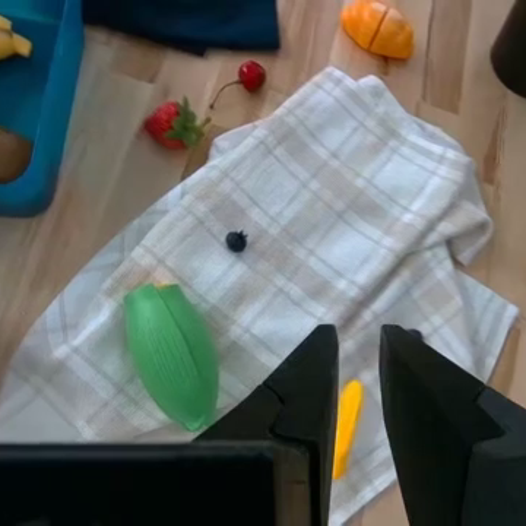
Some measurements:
What depth would a depth sensor at the camera report for the dark berry at x=235, y=240? (in centimeters) Reply in plain English. -> Depth: 32.7 cm.
Check whether the dark berry at x=235, y=240 lies right of the TCP. -> No
